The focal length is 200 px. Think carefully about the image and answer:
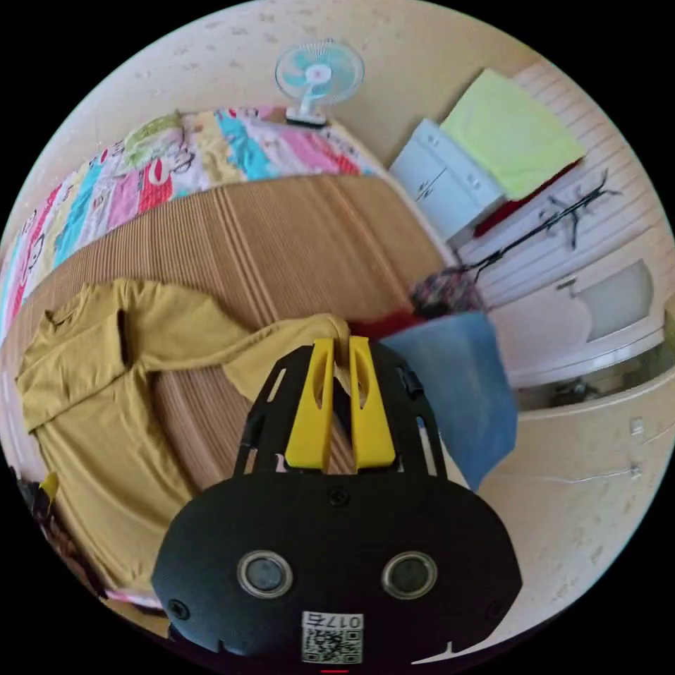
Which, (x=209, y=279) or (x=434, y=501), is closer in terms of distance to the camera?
(x=434, y=501)

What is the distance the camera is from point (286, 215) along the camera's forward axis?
39.6 centimetres

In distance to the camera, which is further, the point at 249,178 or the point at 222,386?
the point at 249,178

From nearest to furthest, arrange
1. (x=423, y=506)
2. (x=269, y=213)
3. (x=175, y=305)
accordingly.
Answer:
(x=423, y=506) < (x=175, y=305) < (x=269, y=213)

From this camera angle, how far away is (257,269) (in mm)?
349

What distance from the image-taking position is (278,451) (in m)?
0.059

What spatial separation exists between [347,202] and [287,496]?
1.879 feet

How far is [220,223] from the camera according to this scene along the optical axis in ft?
1.132

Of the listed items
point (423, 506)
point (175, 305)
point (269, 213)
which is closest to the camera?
point (423, 506)

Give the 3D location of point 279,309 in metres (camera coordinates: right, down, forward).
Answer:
(-0.104, -0.051, 0.345)

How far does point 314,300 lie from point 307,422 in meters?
0.317

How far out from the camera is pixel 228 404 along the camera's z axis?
278mm

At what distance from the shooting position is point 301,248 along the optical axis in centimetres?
38.7

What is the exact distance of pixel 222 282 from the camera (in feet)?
1.063

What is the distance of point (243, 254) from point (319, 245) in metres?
0.159

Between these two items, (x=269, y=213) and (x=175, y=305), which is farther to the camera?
(x=269, y=213)

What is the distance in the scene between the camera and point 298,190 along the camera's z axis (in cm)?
42.2

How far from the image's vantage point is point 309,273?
379 mm

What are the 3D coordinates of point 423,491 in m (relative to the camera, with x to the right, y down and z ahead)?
(0.024, 0.043, 0.042)

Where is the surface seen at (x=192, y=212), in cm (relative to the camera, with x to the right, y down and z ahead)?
(-33.3, -28.8, 32.8)

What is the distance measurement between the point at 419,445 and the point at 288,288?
0.349 meters

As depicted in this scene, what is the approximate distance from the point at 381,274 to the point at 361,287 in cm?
6.8

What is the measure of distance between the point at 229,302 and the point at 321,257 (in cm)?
20.5
